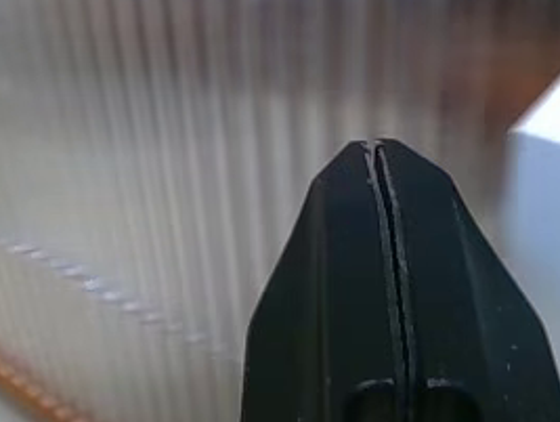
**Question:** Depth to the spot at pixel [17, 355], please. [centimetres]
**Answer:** 27.8cm

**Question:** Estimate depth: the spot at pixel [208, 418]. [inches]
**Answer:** 8.4in

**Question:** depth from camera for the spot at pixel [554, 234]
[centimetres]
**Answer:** 9.3cm

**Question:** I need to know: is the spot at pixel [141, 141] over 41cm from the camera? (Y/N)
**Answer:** N

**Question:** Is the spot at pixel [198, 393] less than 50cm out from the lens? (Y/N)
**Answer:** Y

